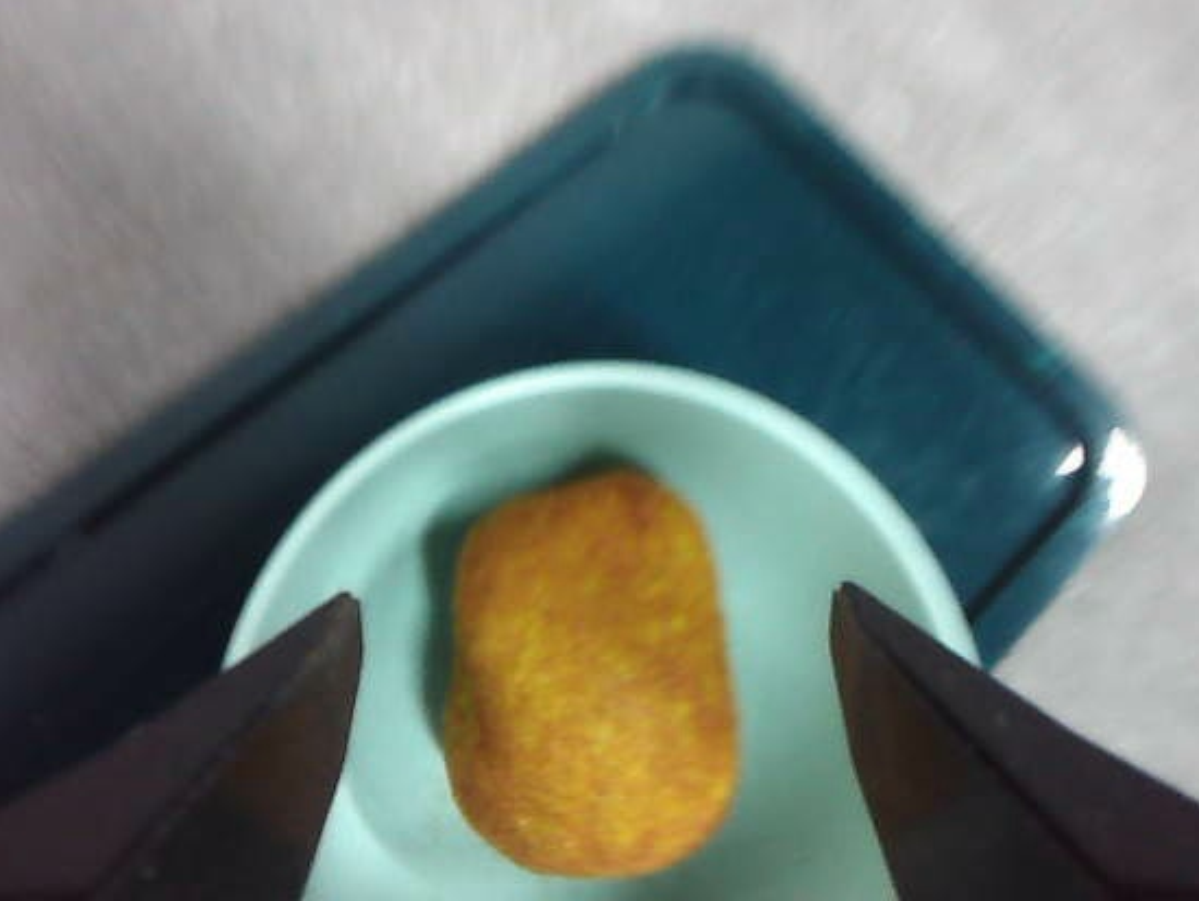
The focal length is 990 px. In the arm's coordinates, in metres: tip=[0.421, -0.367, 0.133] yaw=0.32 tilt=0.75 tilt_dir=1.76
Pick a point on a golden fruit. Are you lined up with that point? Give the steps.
Golden fruit: pixel (589, 675)
Going straight down, the gripper lands at: (575, 661)
Error right in the image ≈ 0.003 m
Error up in the image ≈ -0.002 m
Image right, in the arm's axes = (cos(yaw), sin(yaw)) = (cos(0.32), sin(0.32)) = (0.949, 0.315)
Image up, in the arm's axes = (-sin(yaw), cos(yaw)) = (-0.315, 0.949)
Move = error right · image right + error up · image up = 0.003 · (0.949, 0.315) + (-0.002) · (-0.315, 0.949) = (0.003, -0.001) m
New position = tip + move = (0.421, -0.367) + (0.003, -0.001) = (0.424, -0.368) m
Distance to move = √(0.003² + (-0.001)²) = 0.003 m
Lined up (within 0.02 m)? 0.003 < 0.02, so yes
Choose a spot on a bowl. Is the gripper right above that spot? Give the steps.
Bowl: pixel (803, 487)
Going straight down, the gripper lands at: (575, 661)
Error right in the image ≈ 0.042 m
Error up in the image ≈ 0.032 m
Image right, in the arm's axes = (cos(yaw), sin(yaw)) = (cos(0.32), sin(0.32)) = (0.949, 0.315)
Image up, in the arm's axes = (-sin(yaw), cos(yaw)) = (-0.315, 0.949)
Move = error right · image right + error up · image up = 0.042 · (0.949, 0.315) + 0.032 · (-0.315, 0.949) = (0.030, 0.044) m
New position = tip + move = (0.421, -0.367) + (0.030, 0.044) = (0.451, -0.323) m
Distance to move = √(0.030² + 0.044²) = 0.053 m
Lined up (within 0.02 m)? 0.053 ≥ 0.02, so no
